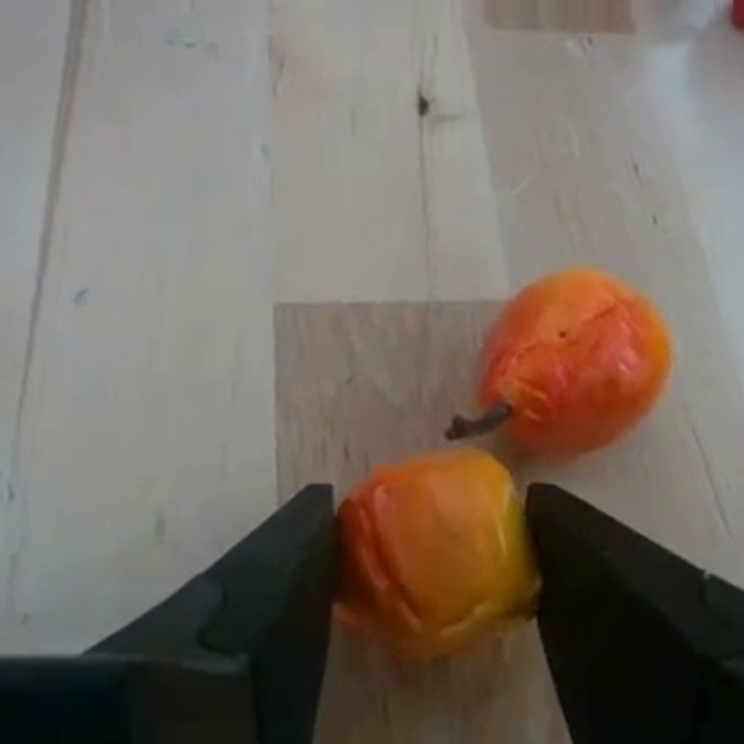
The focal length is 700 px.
**i need the depth for the short stem seen at (484,420)
Report lengths in mm. Digits only.**
105

**To pick up the small orange fruit seen at (437,568), how wide is it across (mm)? Digits only.**
26

**Find the depth of the small orange fruit seen at (437,568). Report lengths in mm. Digits only.**
89

